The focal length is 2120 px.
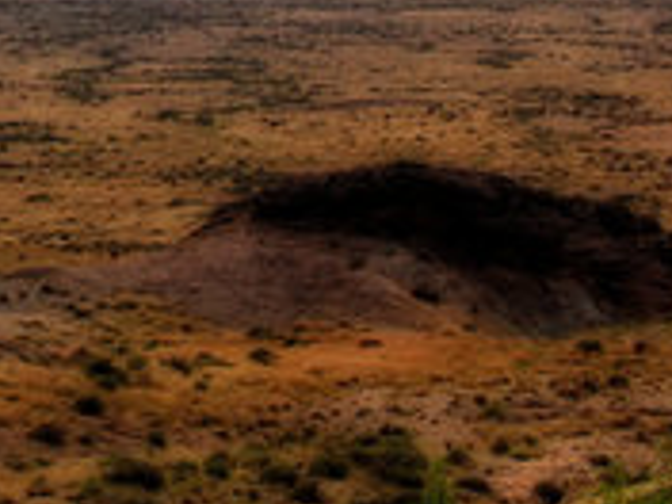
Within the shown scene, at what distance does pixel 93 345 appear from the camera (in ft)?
105

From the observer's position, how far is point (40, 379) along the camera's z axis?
28894 mm

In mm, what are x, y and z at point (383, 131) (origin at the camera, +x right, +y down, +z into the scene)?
(1372, -3752, 67182)

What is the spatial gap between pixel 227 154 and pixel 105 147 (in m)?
4.12

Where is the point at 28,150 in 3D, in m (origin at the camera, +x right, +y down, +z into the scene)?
(-9.24, -3.04, 62.89)

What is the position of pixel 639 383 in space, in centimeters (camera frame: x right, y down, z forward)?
(421, 187, 3064)

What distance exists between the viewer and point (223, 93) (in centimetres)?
7786

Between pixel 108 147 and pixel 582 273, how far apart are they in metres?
28.3

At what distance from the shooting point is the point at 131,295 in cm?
3609

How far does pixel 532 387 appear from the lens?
30.4 metres

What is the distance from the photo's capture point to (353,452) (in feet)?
84.4

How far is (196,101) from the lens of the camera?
7579 cm

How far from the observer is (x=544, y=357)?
32952mm

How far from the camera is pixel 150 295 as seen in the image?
36.1 m
